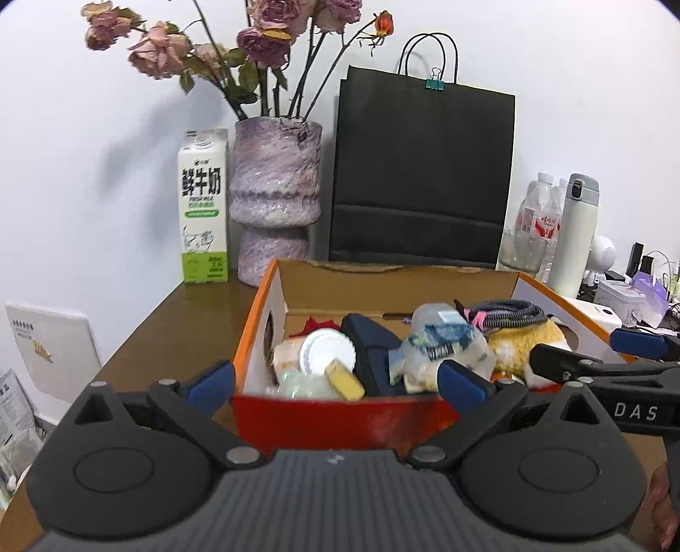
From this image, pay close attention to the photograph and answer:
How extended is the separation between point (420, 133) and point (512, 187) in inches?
10.06

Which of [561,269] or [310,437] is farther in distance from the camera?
[561,269]

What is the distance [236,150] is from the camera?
391mm

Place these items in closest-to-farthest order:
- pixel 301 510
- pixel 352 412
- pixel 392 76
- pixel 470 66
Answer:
pixel 301 510, pixel 352 412, pixel 392 76, pixel 470 66

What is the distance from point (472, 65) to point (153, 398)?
24.70 inches

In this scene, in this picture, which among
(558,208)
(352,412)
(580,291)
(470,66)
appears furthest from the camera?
(580,291)

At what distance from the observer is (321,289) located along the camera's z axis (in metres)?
0.372

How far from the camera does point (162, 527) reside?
34mm

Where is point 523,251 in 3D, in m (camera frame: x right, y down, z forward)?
(0.302, -0.053, 0.447)

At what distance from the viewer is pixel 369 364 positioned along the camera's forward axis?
0.205m

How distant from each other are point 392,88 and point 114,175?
1.721 ft

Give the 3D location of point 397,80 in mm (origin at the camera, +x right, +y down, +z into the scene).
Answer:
(84, -282, 367)

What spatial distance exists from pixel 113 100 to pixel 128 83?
4.7cm

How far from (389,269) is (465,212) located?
0.158 meters

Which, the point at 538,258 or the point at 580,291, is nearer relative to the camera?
the point at 538,258

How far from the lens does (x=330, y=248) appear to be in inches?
17.13

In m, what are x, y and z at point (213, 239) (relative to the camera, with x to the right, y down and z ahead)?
(-0.180, -0.066, 0.440)

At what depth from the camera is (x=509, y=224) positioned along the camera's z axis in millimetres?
546

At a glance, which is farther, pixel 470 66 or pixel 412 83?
pixel 470 66

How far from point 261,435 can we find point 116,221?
57.3 centimetres

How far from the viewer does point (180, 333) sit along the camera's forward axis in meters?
0.323

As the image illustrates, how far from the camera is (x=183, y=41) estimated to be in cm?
24.6

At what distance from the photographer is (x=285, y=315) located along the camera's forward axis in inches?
14.37
